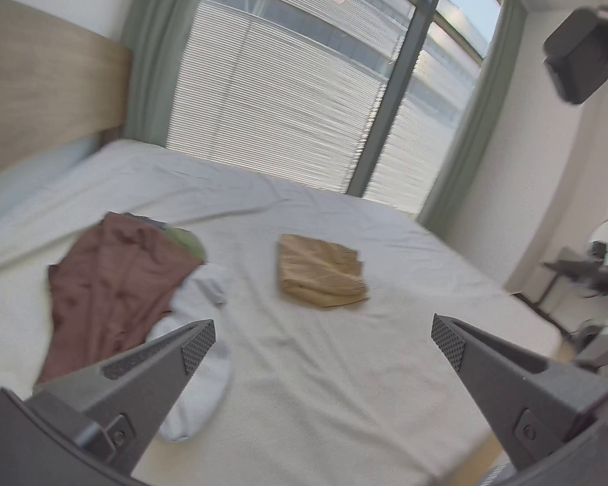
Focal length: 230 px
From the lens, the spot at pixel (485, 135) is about one hundred sixty-three centimetres away.
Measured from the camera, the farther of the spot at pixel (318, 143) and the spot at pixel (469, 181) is the spot at pixel (469, 181).
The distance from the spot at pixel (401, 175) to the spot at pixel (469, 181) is seventy-six centimetres.
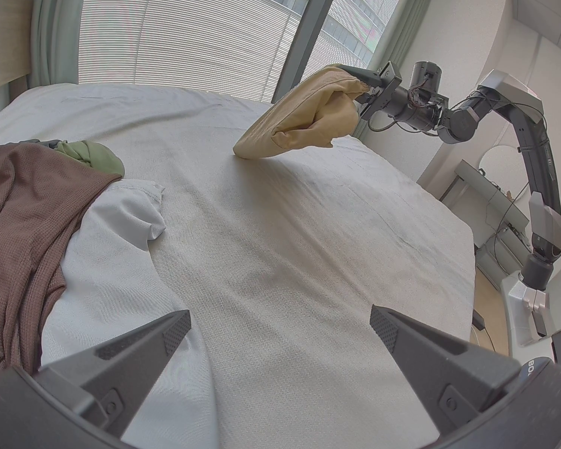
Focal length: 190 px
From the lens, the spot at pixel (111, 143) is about twenty-nine centimetres away.
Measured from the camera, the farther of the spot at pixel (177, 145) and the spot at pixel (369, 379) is the spot at pixel (177, 145).
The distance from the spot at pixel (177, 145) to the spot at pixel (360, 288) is forty-three centimetres.
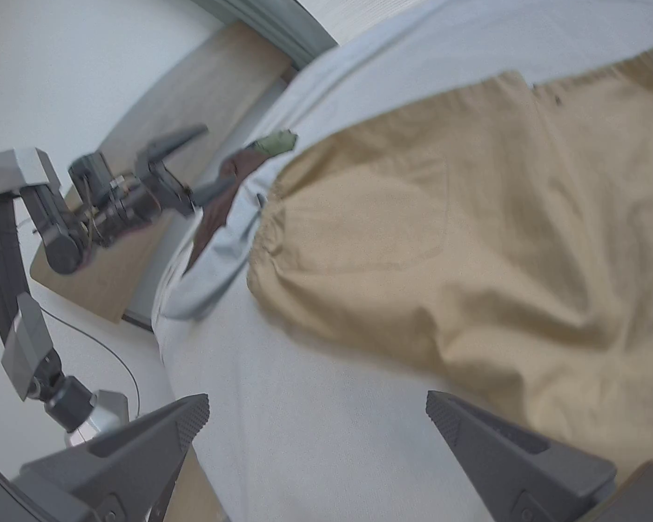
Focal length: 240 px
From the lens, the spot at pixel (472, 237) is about fifteen centimetres away.
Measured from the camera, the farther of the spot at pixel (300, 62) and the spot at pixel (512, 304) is the spot at pixel (300, 62).
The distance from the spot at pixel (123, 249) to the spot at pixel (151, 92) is sixty-four centimetres.
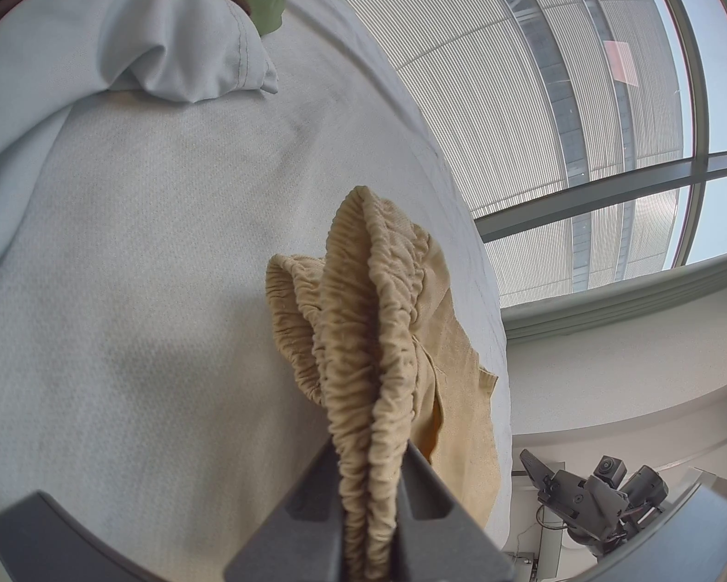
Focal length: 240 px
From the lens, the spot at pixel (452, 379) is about twenty-two centimetres away.
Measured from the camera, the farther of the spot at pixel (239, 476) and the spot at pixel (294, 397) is the spot at pixel (294, 397).
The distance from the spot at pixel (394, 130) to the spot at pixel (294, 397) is forty-three centimetres.
